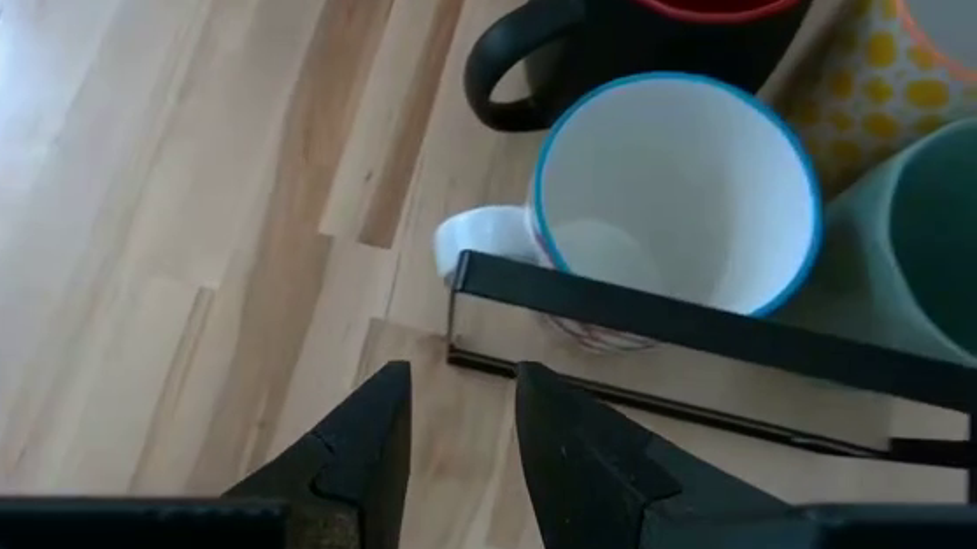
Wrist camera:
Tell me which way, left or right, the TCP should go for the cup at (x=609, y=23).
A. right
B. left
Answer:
A
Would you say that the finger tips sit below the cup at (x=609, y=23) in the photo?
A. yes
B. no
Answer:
A
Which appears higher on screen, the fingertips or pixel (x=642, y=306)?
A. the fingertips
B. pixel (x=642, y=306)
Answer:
B
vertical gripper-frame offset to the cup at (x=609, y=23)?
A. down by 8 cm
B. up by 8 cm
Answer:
B
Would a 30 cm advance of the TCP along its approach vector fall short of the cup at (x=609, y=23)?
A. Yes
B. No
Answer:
B
